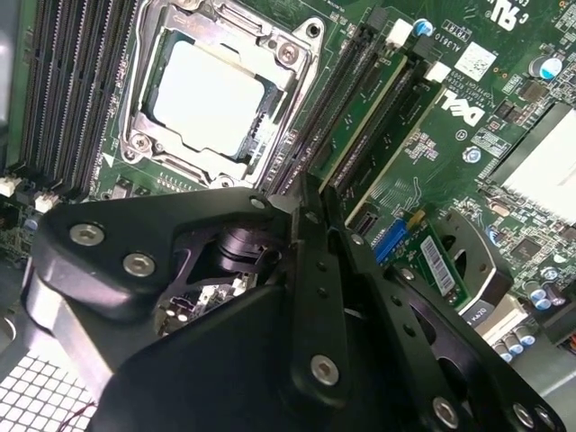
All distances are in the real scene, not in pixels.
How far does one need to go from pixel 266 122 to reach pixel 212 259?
82mm

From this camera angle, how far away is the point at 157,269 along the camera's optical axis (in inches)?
2.82

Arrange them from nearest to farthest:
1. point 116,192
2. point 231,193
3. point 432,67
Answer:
1. point 231,193
2. point 432,67
3. point 116,192

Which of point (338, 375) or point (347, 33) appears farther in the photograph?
point (347, 33)

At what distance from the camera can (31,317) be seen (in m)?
0.075

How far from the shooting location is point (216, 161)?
17.6 cm

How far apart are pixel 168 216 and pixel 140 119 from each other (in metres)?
0.100

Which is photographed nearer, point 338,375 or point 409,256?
point 338,375

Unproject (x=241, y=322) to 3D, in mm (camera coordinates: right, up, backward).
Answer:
(-9, -22, -73)

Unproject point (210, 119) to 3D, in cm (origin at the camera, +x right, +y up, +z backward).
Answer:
(-3.5, 4.4, -16.4)

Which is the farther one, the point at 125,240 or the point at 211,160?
the point at 211,160

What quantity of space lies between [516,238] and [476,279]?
3.30 inches

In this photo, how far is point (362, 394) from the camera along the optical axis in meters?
0.069

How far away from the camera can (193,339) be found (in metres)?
0.065

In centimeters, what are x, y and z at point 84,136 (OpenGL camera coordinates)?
(-10.3, 4.0, -18.0)

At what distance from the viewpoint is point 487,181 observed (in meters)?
0.175

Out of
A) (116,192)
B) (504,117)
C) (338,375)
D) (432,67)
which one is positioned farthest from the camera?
(116,192)

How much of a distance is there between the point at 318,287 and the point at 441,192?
122mm

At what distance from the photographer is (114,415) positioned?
1.96 inches

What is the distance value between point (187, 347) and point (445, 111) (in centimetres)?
15.0

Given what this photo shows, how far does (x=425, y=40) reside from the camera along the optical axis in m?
0.132

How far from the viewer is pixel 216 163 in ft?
0.579

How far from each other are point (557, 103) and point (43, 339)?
0.659 ft
